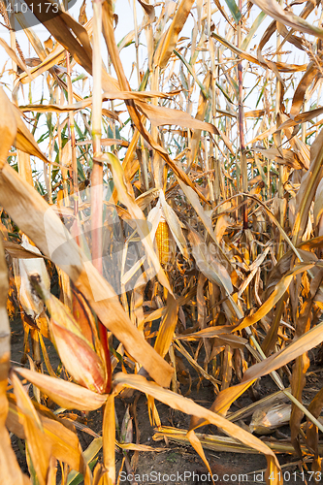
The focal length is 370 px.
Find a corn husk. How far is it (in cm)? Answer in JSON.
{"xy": [270, 418], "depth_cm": 110.5}
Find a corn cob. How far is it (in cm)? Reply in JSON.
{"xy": [163, 242], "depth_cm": 114.1}
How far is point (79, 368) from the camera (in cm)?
59.7
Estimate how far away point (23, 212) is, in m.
0.569
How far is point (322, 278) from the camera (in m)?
0.843
